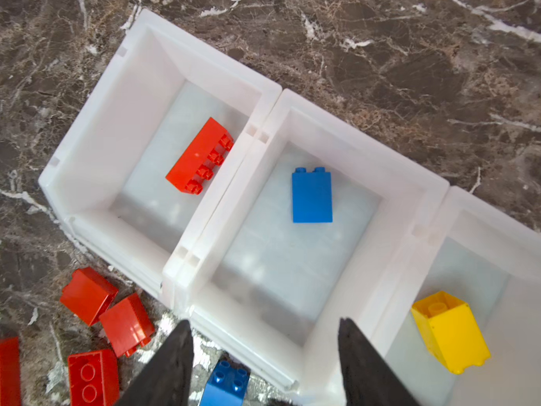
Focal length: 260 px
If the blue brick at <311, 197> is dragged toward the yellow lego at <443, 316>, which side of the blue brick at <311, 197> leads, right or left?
Right.
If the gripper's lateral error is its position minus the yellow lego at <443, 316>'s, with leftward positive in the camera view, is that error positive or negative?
Positive.
